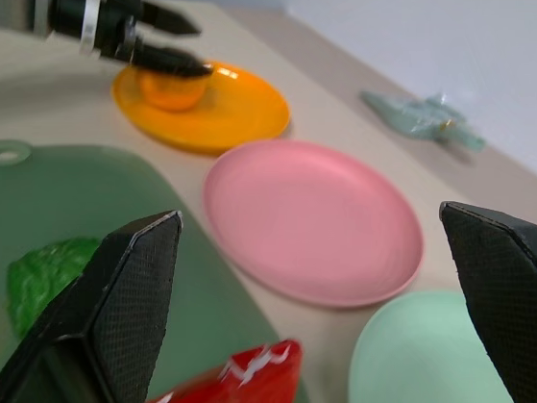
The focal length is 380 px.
(1) how long is the thing, the round orange fruit at (172, 88)
Tell me briefly.
Solution: It measures roughly 69 mm.
(2) Jaw opening for the round orange fruit at (172, 88)? Tell me briefly.
Solution: 37 mm, roughly.
(3) Say the depth of the round orange fruit at (172, 88). Tell me briefly.
Solution: That's 395 mm.
